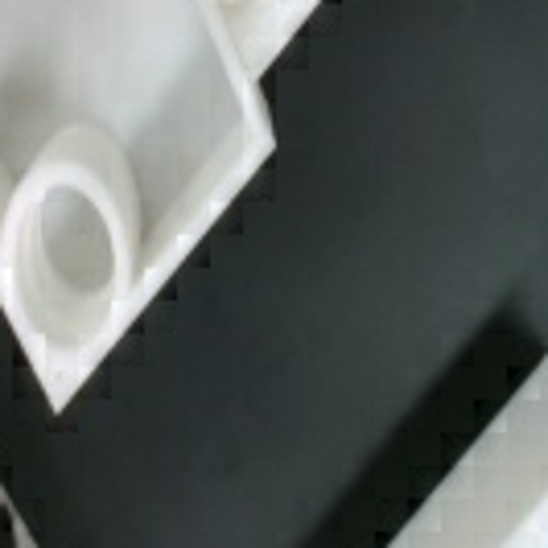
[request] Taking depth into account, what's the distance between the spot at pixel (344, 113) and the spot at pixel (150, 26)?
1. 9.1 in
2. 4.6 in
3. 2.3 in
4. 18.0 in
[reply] 3
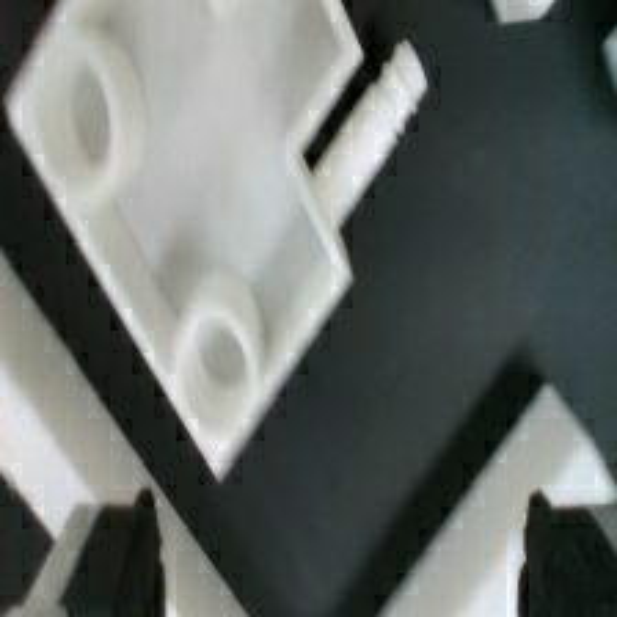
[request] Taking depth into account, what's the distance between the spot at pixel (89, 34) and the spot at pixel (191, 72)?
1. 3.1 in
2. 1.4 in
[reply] 2
